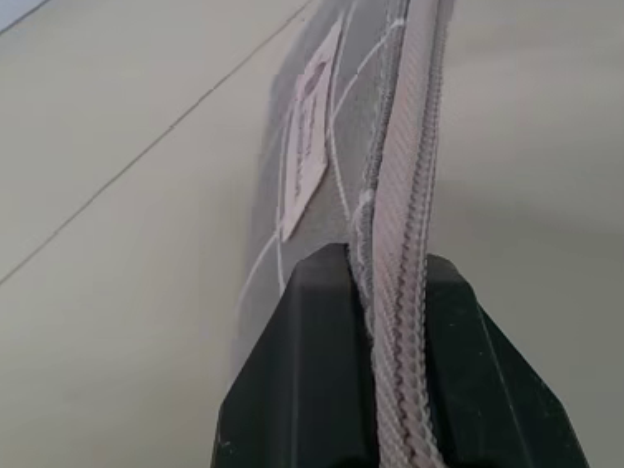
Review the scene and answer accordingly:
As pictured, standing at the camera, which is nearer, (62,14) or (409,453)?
(409,453)

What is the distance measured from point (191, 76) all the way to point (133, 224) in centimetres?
11.8

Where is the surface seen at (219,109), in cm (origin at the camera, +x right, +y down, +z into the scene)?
(-4.5, -6.1, 31.9)

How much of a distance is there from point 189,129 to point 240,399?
0.845 ft

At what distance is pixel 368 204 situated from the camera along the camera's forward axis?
7.7 cm

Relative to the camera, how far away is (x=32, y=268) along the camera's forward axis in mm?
259

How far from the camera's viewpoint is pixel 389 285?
69 millimetres

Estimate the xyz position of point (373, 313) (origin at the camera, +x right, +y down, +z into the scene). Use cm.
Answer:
(0.6, 0.8, 6.9)

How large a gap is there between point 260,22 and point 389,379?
1.159 ft

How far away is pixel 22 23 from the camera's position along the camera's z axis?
0.48 metres

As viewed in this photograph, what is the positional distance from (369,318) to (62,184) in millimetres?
263

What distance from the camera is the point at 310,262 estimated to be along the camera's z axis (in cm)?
7.8

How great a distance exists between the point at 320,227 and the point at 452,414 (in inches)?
2.08

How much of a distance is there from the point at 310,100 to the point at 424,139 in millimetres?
62

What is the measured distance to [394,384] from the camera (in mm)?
63

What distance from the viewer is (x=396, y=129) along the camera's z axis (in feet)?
0.26

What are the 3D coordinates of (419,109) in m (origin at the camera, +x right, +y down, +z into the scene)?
(0.013, -0.016, 0.082)

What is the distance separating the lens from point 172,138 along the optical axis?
1.011 ft

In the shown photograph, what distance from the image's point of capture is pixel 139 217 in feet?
0.88
